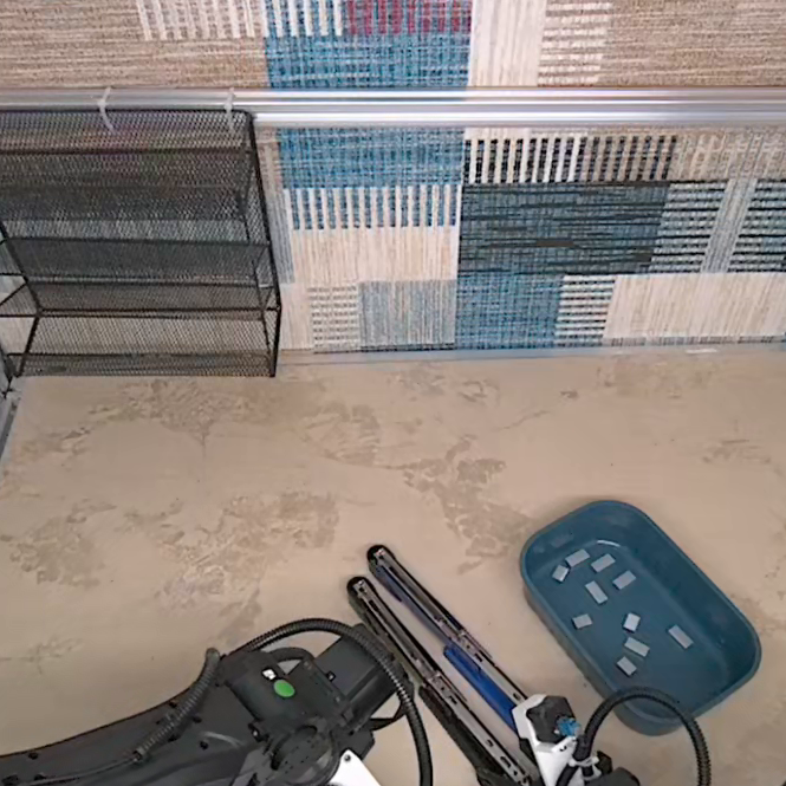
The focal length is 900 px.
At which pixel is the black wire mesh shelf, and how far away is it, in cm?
(96, 242), 112.3 cm
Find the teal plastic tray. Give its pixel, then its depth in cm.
(629, 599), 99.3 cm
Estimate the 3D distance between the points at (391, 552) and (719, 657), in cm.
36.4
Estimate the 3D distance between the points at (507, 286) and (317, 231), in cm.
26.5
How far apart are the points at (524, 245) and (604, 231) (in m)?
0.102
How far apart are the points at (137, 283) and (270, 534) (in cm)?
38.5
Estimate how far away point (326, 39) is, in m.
0.926
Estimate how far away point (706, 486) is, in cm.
110.8
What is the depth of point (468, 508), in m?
1.078
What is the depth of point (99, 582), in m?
1.016
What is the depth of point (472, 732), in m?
0.878
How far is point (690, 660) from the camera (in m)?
0.945
